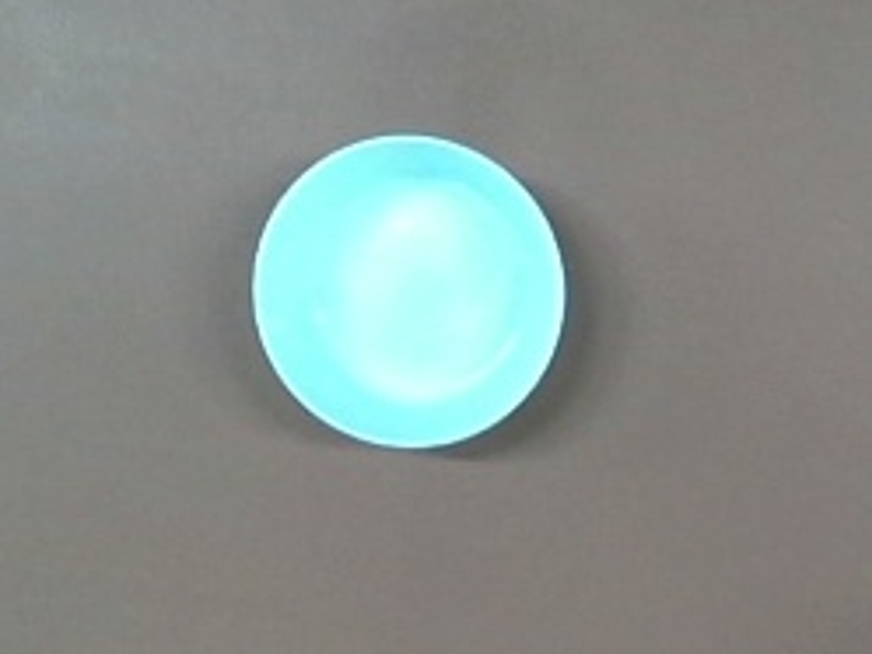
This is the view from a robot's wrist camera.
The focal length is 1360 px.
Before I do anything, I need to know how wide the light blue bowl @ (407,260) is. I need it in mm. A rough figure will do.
121 mm
